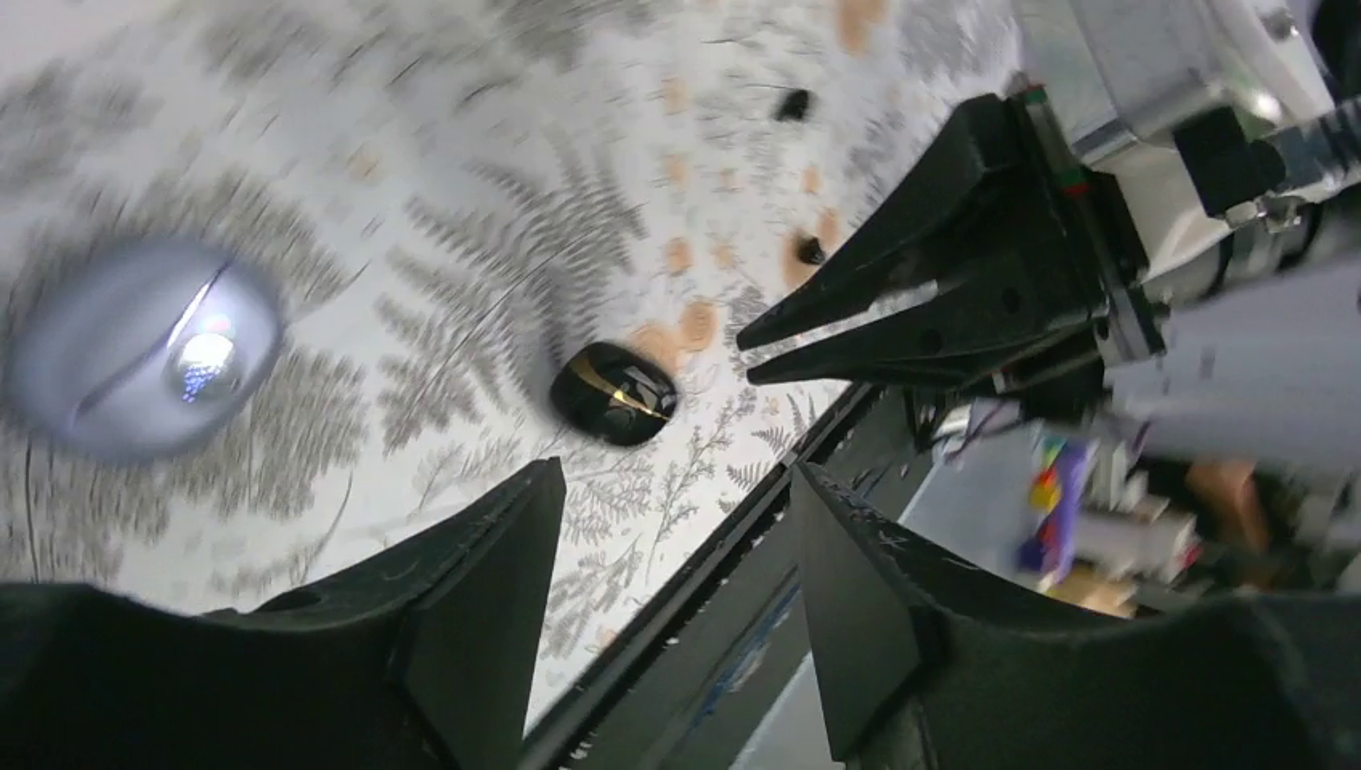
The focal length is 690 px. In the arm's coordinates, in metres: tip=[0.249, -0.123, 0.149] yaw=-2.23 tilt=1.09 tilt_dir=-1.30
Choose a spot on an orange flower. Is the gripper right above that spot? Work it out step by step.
Orange flower: at (697, 329)
Where the gripper would land: (375, 421)
Error right in the picture ~ 0.175 m
Error up in the picture ~ 0.032 m
Picture right, in the arm's axes = (cos(yaw), sin(yaw)) = (cos(-2.23), sin(-2.23)) = (-0.612, -0.790)
Picture up, in the arm's axes = (-sin(yaw), cos(yaw)) = (0.790, -0.612)
Move = error right * picture right + error up * picture up = 0.175 * (-0.612, -0.790) + 0.032 * (0.790, -0.612) = (-0.082, -0.158) m
Goal = tip + move = (0.249, -0.123) + (-0.082, -0.158) = (0.167, -0.281) m
Distance to move = sqrt((-0.082)**2 + (-0.158)**2) = 0.178 m
Lined up (within 0.02 m)? 0.178 >= 0.02, so no
